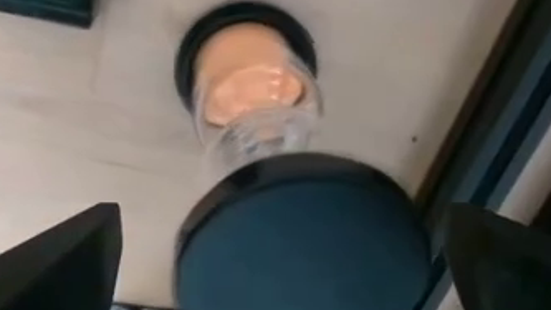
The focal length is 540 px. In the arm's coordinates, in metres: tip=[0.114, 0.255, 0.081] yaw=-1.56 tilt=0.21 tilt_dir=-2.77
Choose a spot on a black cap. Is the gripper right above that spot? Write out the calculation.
Black cap: pixel (301, 269)
Going straight down, the gripper lands at: (282, 222)
Offset right in the picture ~ 0.002 m
Offset up in the picture ~ -0.003 m
Picture right, in the arm's axes = (cos(yaw), sin(yaw)) = (cos(-1.56), sin(-1.56)) = (0.011, -1.000)
Picture up, in the arm's axes = (-sin(yaw), cos(yaw)) = (1.000, 0.011)
Move = offset right * picture right + offset up * picture up = 0.002 * (0.011, -1.000) + (-0.003) * (1.000, 0.011) = (-0.003, -0.002) m
Goal = tip + move = (0.114, 0.255) + (-0.003, -0.002) = (0.111, 0.253) m
Length of the move = sqrt((-0.003)**2 + (-0.002)**2) = 0.004 m
Lined up (within 0.02 m)? 0.004 < 0.02, so yes
